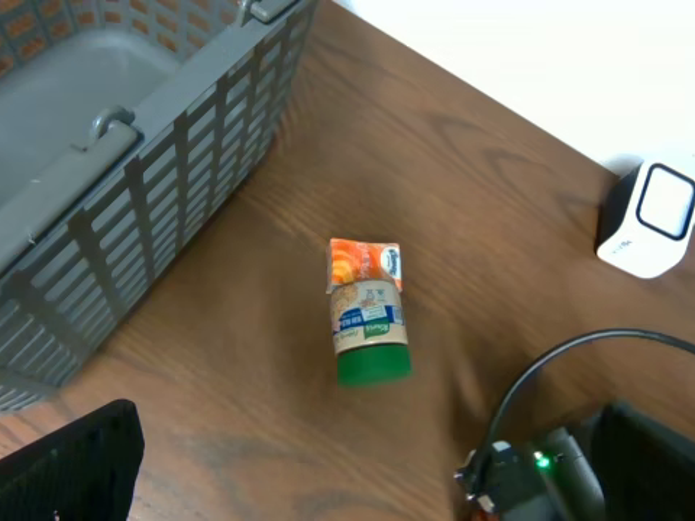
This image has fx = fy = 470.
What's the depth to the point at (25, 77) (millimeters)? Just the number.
462

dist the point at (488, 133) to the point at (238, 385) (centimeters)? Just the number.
45.5

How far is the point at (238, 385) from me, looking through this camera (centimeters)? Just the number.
42.4

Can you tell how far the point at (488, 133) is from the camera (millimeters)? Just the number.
631

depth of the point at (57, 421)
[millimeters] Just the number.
380

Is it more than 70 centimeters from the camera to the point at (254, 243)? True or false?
false

